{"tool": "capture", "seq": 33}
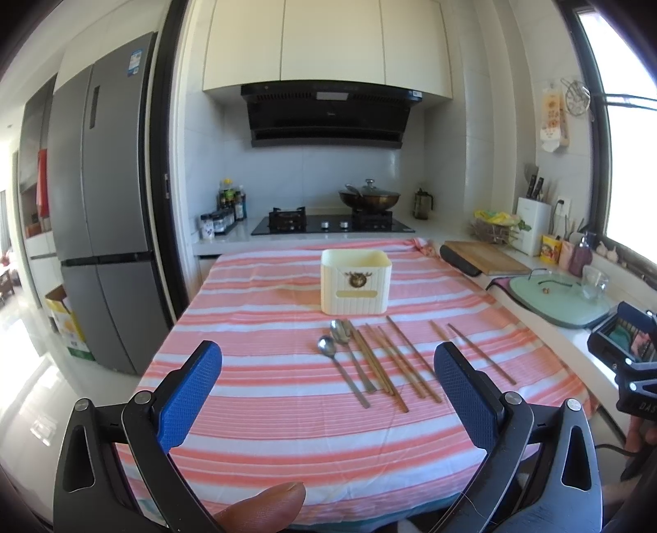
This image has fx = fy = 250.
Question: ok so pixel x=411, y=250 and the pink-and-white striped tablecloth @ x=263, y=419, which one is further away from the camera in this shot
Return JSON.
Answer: {"value": "pixel x=411, y=250"}

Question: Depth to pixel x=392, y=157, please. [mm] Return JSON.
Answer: {"value_mm": 1445}

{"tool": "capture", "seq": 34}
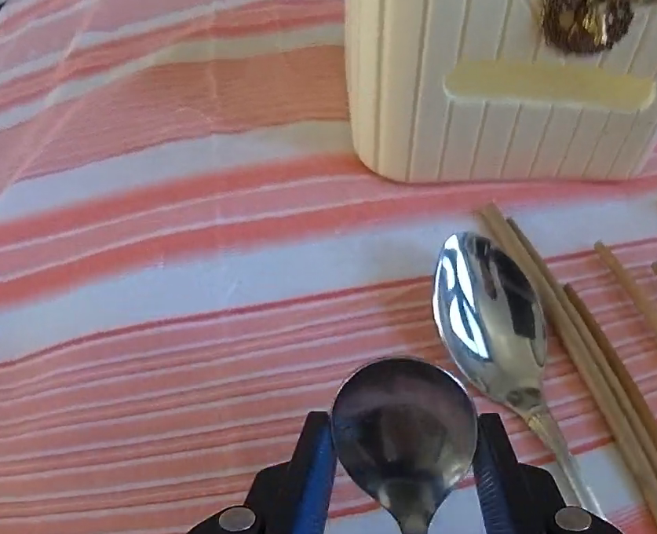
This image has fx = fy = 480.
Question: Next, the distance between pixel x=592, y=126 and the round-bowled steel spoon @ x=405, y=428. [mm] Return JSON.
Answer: {"value_mm": 165}

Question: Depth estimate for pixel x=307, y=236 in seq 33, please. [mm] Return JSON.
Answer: {"value_mm": 1048}

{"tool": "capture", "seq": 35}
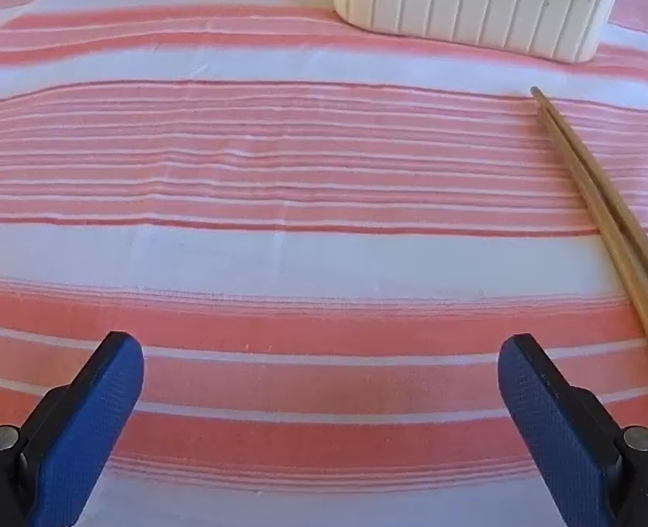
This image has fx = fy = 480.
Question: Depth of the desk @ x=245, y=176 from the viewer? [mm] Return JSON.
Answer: {"value_mm": 168}

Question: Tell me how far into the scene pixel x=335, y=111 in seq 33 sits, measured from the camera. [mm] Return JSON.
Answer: {"value_mm": 1167}

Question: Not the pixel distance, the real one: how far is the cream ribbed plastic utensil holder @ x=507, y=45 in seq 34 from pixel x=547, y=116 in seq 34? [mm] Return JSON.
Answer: {"value_mm": 43}

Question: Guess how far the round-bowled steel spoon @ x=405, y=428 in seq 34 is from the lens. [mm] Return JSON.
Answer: {"value_mm": 101}

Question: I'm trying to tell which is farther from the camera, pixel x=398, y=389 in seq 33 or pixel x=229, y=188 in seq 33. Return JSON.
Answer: {"value": "pixel x=229, y=188 in seq 33"}

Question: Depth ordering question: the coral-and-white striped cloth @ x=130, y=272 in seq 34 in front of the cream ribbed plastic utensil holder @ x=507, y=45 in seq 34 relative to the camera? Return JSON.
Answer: {"value": false}

